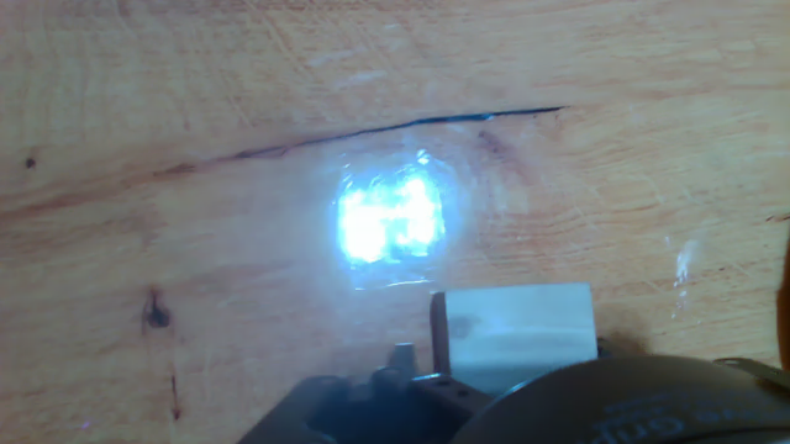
Q: In the real world, how wide is the bright glare at (390, 215)?
A: 4.5 centimeters
